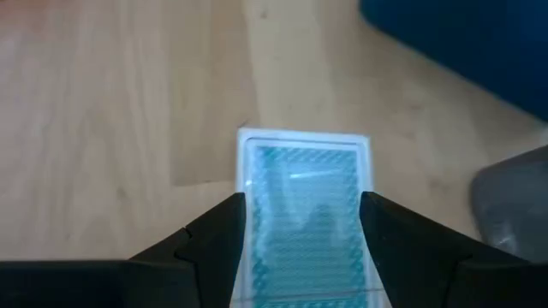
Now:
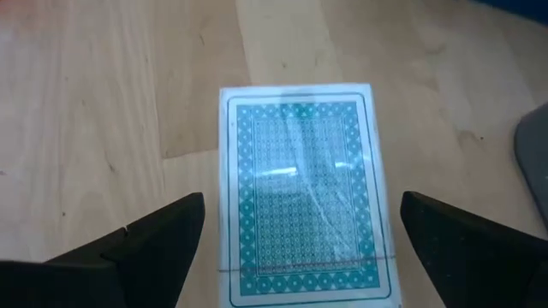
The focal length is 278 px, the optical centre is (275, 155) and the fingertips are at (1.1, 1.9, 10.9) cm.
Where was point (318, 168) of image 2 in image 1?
[323, 208]
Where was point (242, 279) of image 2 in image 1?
[254, 307]
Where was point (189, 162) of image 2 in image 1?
[199, 192]
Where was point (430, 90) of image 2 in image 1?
[409, 141]
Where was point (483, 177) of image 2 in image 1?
[448, 221]
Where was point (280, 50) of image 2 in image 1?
[287, 93]
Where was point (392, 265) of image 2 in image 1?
[379, 296]
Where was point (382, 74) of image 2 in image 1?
[372, 124]
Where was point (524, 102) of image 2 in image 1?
[480, 158]
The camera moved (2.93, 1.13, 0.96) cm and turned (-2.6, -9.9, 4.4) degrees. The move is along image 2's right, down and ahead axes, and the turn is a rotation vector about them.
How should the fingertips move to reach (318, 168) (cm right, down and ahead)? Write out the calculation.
Match in image 1: (323, 208)
Lens distortion: small
With the camera's turn undone = (323, 208) rotated by (2.6, 9.9, -4.4) degrees = (378, 191)
Shift in x = 378 - 318 = 60 px
Pixels from centre = 378 - 275 = 103 px
Depth = (focal length * move right - pixels from centre * move ahead) / shift = (278 * 2.93 - 103 * 0.96) / 60 = (814.54 - 98.88) / 60 = 715.66 / 60 = 11.9 cm
Right of the camera = (x - centre x) * depth / focal length = (318 - 275) * 11.9 / 278 = 1.8 cm
Down from the camera = (y - centre y) * depth / focal length = (168 - 155) * 11.9 / 278 = 0.6 cm
From the fingertips = (right, down, depth) - fingertips = (1.8, 0.6, 11.9) - (1.1, 1.9, 10.9) = (0.7, -1.3, 1.0) cm
Between the fingers? maybe
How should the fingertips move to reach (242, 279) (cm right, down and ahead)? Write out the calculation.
Match in image 1: (254, 307)
Lens distortion: small
With the camera's turn undone = (254, 307) rotated by (2.6, 9.9, -4.4) degrees = (313, 291)
Shift in x = 313 - 242 = 71 px
Pixels from centre = 313 - 275 = 38 px
Depth = (focal length * move right - pixels from centre * move ahead) / shift = (278 * 2.93 - 38 * 0.96) / 71 = (814.54 - 36.48) / 71 = 778.06 / 71 = 11.0 cm
Right of the camera = (x - centre x) * depth / focal length = (242 - 275) * 11.0 / 278 = -1.3 cm
Down from the camera = (y - centre y) * depth / focal length = (279 - 155) * 11.0 / 278 = 4.9 cm
From the fingertips = (right, down, depth) - fingertips = (-1.3, 4.9, 11.0) - (1.1, 1.9, 10.9) = (-2.4, 3.0, 0.1) cm
Between the fingers? no
